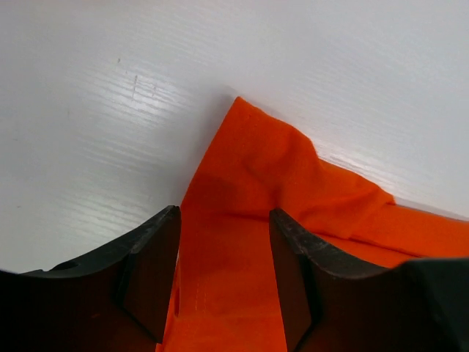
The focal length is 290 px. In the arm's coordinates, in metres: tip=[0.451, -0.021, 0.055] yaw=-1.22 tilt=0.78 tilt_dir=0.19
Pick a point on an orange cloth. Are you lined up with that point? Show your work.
Orange cloth: pixel (259, 166)
Spot straight below the gripper: (220, 201)
Gap right in the picture ≈ 0.023 m
Gap up in the picture ≈ 0.021 m
Picture right, in the arm's axes = (cos(yaw), sin(yaw)) = (cos(-1.22), sin(-1.22)) = (0.344, -0.939)
Picture up, in the arm's axes = (-sin(yaw), cos(yaw)) = (0.939, 0.344)
Move = gap right · picture right + gap up · picture up = 0.023 · (0.344, -0.939) + 0.021 · (0.939, 0.344) = (0.028, -0.014) m
New position = tip + move = (0.451, -0.021) + (0.028, -0.014) = (0.479, -0.035) m
Length of the move = √(0.028² + (-0.014)²) = 0.031 m
Lined up (within 0.02 m)? 0.031 ≥ 0.02, so no
